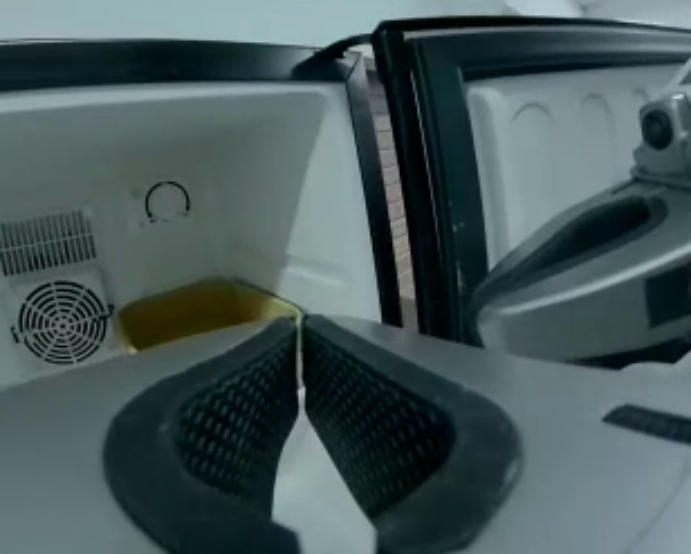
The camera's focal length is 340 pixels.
Q1. Judging by depth only, is the surface at (570, 344) nearer to the viewer than the surface at (445, 288)? Reply YES or NO.
A1. YES

Q2. Roughly how much farther back than the surface at (582, 353) is the surface at (339, 108)? Tell me briefly.
A2. Roughly 62 mm farther from the camera.

Q3. If I'm looking through this camera, how far away is the surface at (485, 106)? Tell me briefly.
A3. 165 mm.

Q4. Find the distance between the surface at (319, 128) and the camera. Tell me briefly.
A4. Depth: 189 mm.

Q5. If I'm looking through this camera, how far away is the surface at (279, 238)? Tell me briefly.
A5. It's 258 mm away.

Q6. From the surface at (485, 106), how far is the surface at (582, 353)? Tell me briefly.
A6. Close to 128 mm.

